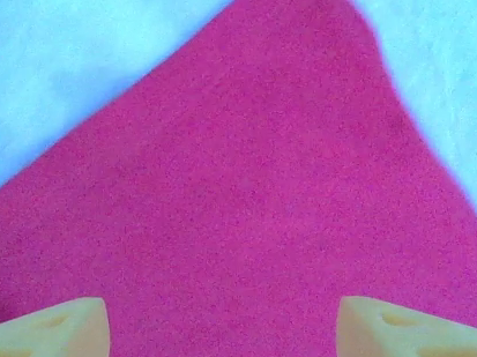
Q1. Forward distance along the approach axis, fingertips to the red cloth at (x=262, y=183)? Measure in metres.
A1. 0.118

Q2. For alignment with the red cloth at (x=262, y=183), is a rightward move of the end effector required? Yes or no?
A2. yes

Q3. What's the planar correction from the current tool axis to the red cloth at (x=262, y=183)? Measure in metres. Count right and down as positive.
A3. [0.020, 0.036]

